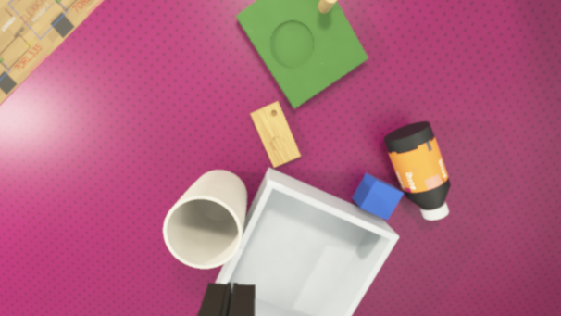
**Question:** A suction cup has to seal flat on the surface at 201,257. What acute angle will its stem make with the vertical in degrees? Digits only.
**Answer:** 90

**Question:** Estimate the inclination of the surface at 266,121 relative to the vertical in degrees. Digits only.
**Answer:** 90

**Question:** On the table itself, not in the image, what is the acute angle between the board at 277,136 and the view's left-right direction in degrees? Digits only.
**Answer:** 67

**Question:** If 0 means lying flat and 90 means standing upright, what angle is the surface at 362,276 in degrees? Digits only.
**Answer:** 89

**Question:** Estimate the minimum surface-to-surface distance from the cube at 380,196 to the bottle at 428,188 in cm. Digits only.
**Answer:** 0.5

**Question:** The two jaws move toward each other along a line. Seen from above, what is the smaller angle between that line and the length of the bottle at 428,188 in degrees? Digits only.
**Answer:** 62

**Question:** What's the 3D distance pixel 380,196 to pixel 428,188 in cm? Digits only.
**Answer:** 5.4

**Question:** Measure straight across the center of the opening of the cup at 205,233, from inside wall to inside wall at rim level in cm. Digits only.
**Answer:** 7.2

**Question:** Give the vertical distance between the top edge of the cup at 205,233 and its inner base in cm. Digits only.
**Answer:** 11.6

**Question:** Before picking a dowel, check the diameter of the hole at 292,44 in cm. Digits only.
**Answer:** 5.1

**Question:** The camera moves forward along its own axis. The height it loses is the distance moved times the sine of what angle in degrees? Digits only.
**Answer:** 79

